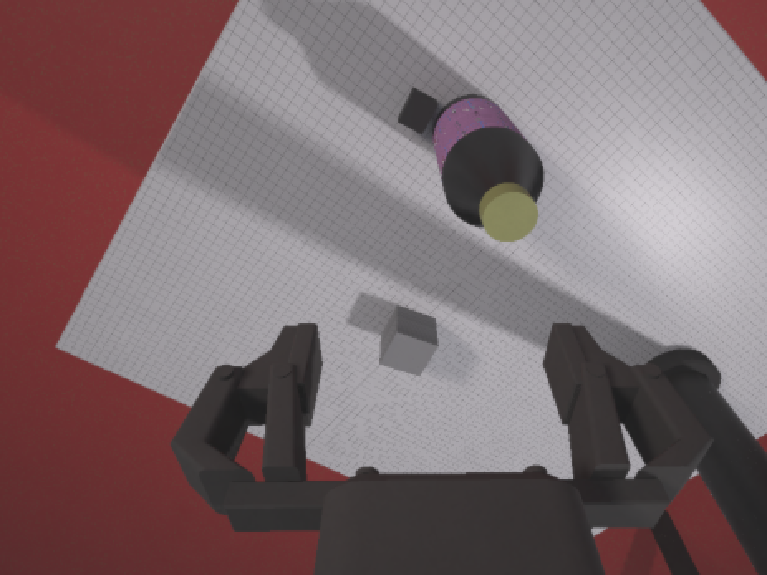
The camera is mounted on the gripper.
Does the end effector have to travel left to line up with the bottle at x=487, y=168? nope
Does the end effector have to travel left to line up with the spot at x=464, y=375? nope
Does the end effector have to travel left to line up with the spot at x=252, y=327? yep
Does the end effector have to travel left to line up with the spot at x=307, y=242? yep
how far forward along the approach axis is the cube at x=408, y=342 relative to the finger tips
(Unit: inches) 8.6 in more.
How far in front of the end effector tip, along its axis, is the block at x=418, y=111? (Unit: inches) Around 10.3 in forward.
